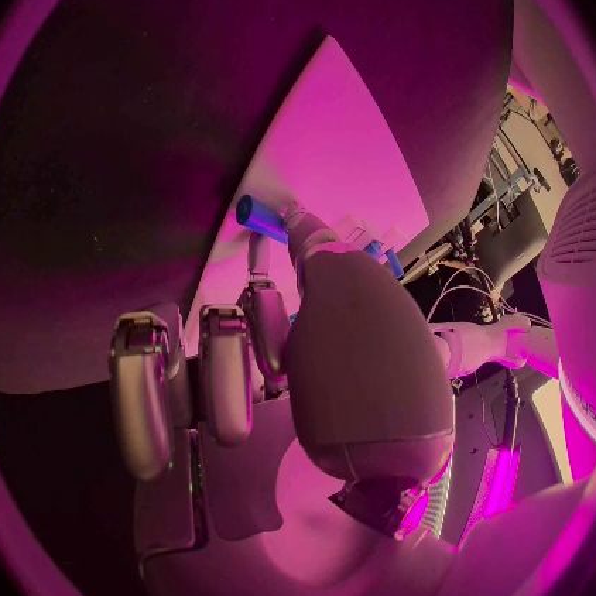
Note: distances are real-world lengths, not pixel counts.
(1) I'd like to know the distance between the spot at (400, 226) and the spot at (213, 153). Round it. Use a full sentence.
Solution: Going straight from the spot at (400, 226) to the spot at (213, 153) covers 26cm.
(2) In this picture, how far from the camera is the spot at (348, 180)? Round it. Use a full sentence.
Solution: The picture puts the spot at (348, 180) at a depth of 13cm.
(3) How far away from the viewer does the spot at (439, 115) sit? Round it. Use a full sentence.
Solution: The z-distance from the camera to the spot at (439, 115) is 10cm.
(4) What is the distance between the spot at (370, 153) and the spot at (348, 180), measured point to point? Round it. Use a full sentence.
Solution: Between the spot at (370, 153) and the spot at (348, 180), the distance is 2cm.
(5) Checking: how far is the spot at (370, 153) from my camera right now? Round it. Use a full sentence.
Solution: The distance between the lens and the spot at (370, 153) is 11cm.
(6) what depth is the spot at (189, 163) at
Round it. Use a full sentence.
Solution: The z-distance from the camera to the spot at (189, 163) is 7cm.
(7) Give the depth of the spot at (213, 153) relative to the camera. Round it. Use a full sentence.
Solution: The picture puts the spot at (213, 153) at a depth of 7cm.
